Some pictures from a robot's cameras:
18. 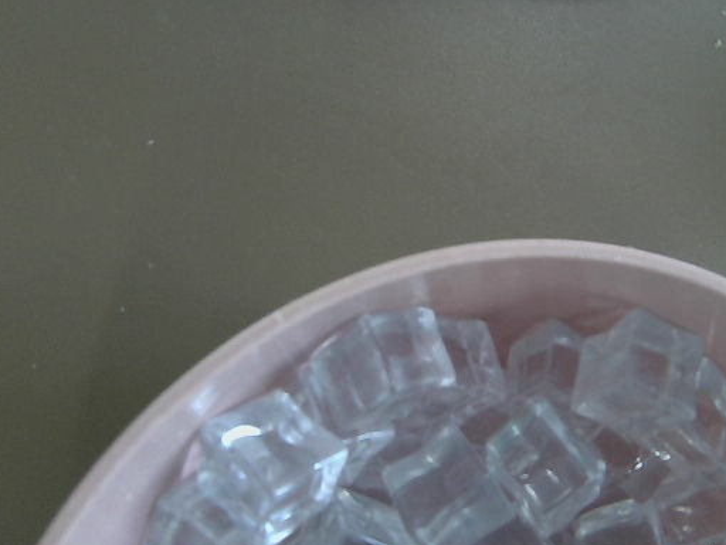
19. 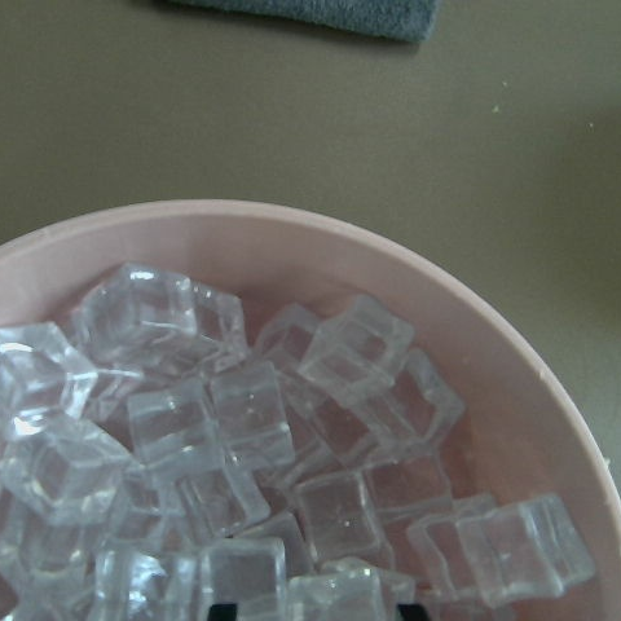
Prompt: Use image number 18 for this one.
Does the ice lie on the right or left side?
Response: right

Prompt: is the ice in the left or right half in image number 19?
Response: right

